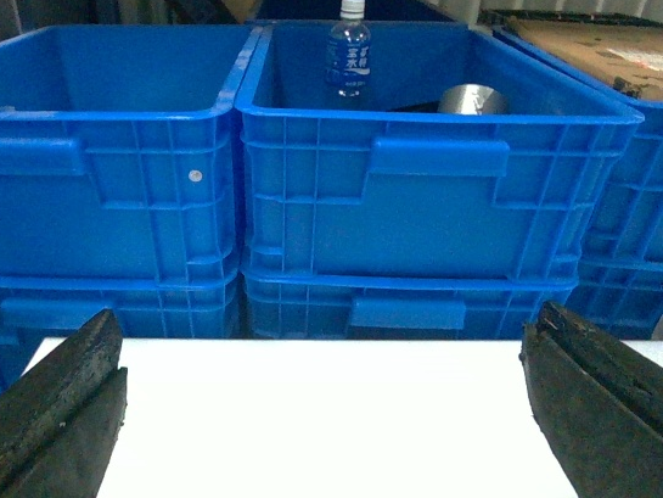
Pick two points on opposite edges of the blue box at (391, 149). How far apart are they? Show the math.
True size ≈ 29.5 cm
Opposite edges: (245, 146), (621, 155)
Apparent size = √((621 − 245)² + (155 − 146)²) = 376 px
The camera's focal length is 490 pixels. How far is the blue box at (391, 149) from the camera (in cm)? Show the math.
Distance = focal length × true size ÷ apparent size = 490 × 29.5 ÷ 376 = 38.4 cm
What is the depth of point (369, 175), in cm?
39.4
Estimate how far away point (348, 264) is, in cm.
44.5
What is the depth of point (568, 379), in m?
0.084
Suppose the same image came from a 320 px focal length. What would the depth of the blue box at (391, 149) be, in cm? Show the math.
Distance = focal length × true size ÷ apparent size = 320 × 29.5 ÷ 376 = 25.1 cm
